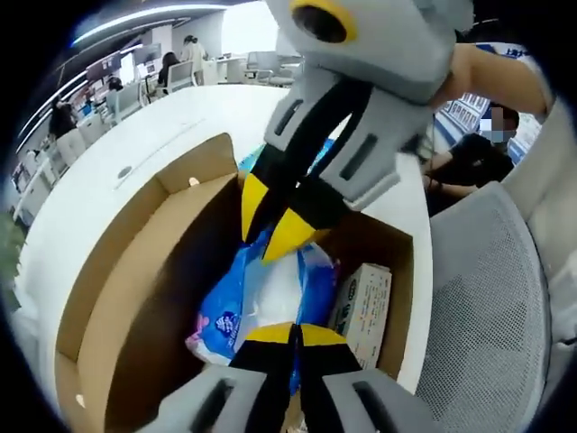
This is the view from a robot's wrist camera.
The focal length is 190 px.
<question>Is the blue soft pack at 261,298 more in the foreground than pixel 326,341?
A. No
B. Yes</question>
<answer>A. No</answer>
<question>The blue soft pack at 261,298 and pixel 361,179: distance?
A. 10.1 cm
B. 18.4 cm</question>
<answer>A. 10.1 cm</answer>
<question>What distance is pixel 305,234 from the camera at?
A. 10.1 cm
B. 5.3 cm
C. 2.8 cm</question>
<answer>A. 10.1 cm</answer>
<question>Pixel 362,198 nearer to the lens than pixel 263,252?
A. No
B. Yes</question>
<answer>B. Yes</answer>
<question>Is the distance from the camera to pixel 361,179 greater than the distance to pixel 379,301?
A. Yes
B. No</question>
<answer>B. No</answer>
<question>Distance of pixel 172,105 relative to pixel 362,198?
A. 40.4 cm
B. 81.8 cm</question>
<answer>B. 81.8 cm</answer>
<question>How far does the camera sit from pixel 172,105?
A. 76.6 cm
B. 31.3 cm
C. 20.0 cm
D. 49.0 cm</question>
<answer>D. 49.0 cm</answer>
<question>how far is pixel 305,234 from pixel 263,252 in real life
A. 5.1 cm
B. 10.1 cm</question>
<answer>A. 5.1 cm</answer>
